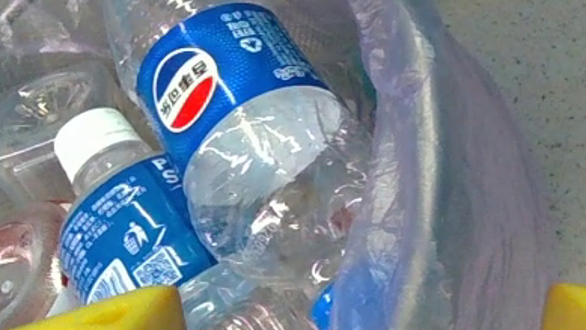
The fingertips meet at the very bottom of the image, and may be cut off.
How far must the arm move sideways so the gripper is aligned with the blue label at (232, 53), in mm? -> 39 mm left.
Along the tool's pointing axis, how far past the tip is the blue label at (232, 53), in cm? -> 10.0 cm.
